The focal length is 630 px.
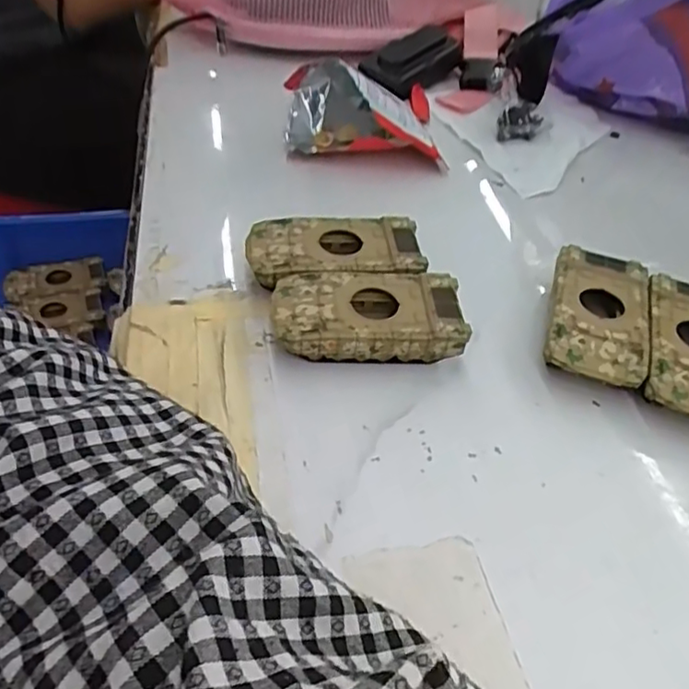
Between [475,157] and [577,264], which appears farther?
[475,157]

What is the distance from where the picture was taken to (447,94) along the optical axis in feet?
1.840

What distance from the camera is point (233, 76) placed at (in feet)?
1.933

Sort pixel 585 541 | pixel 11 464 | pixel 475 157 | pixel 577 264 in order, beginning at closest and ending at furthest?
1. pixel 11 464
2. pixel 585 541
3. pixel 577 264
4. pixel 475 157

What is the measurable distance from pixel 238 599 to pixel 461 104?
1.650 ft

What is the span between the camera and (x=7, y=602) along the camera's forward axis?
160 mm

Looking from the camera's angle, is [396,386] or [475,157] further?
[475,157]

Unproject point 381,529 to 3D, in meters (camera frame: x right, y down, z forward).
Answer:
(0.016, 0.077, 0.265)

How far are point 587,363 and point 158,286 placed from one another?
23.3cm

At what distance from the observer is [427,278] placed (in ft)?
1.119

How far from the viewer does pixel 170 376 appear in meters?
0.308

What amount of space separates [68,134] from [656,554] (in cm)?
79.8

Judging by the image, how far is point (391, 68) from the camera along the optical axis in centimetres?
54.0

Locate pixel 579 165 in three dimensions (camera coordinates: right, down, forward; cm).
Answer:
(18.1, -13.8, 48.7)

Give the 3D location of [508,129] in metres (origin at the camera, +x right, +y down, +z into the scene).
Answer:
(0.129, -0.168, 0.496)

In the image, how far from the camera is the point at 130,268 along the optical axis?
376 millimetres

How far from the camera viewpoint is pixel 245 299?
351 millimetres

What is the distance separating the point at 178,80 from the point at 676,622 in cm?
53.2

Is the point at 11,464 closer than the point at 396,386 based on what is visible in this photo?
Yes

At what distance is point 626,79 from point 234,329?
16.58 inches

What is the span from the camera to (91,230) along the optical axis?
643mm

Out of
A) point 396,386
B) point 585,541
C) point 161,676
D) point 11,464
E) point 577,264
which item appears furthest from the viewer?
point 577,264

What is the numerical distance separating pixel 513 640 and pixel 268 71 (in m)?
0.522
